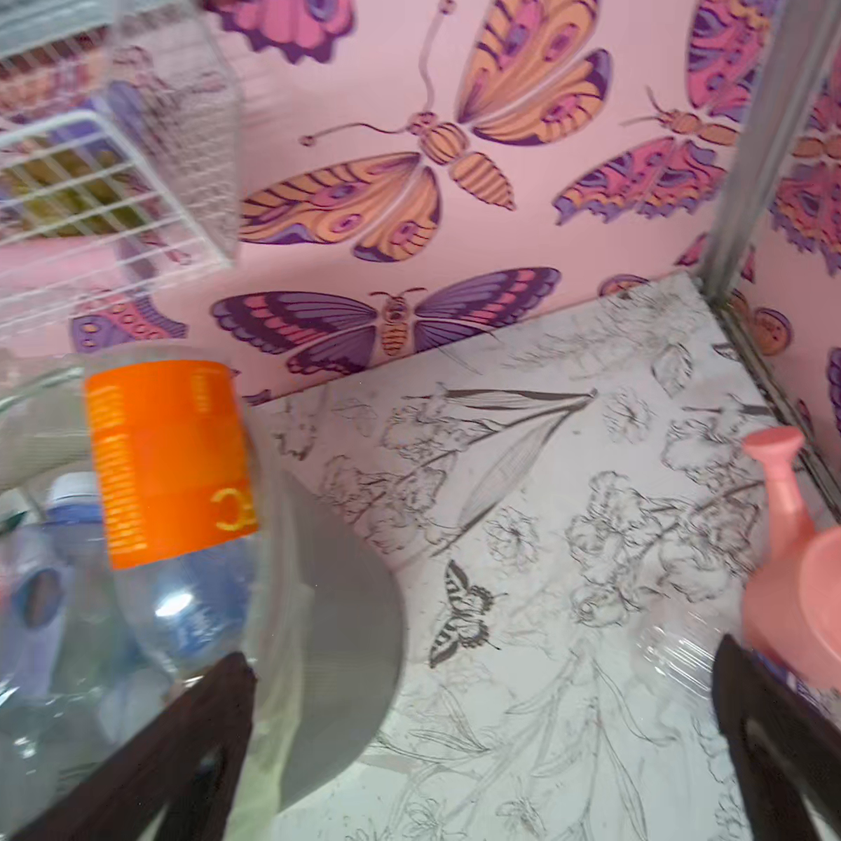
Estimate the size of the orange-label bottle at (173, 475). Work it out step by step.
Physical span ≈ 7.5 cm
Opposite edges: (154, 361), (186, 553)
Span in pixels = √((186 - 154)² + (553 - 361)²) = 195 px
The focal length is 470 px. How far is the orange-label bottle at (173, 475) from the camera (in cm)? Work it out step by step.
Distance from the camera = focal length · physical span / span in pixels = 470 · 7.5 / 195 = 18.1 cm
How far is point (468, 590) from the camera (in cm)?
46.4
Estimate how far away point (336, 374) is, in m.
0.60
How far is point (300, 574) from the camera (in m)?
0.22
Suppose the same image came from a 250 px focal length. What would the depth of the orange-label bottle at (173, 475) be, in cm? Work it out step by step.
Distance from the camera = focal length · physical span / span in pixels = 250 · 7.5 / 195 = 9.6 cm
